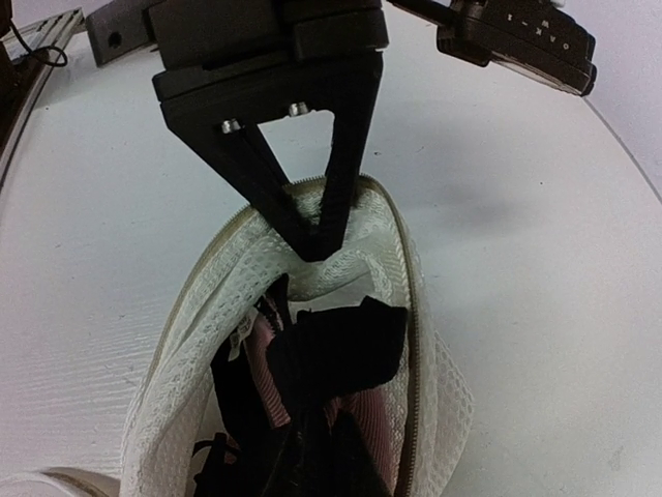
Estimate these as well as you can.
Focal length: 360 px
Is the bra at (331, 353) at less than 7 inches from the camera?
A) No
B) Yes
Answer: B) Yes
Say how far the bra at (331, 353) is from the spot at (474, 271).
A) 6.5 inches
B) 3.0 inches
Answer: A) 6.5 inches
Is the spot at (474, 271) or is the spot at (159, 412) the farther one from the camera?
A) the spot at (474, 271)
B) the spot at (159, 412)
Answer: A) the spot at (474, 271)
How far is the spot at (163, 381) from me, looking through this camera?
A) 2.2 inches
B) 4.4 inches
Answer: B) 4.4 inches
camera to the spot at (106, 177) distance pls
A) 1.8 inches
B) 9.3 inches
C) 3.1 inches
D) 5.4 inches
Answer: B) 9.3 inches
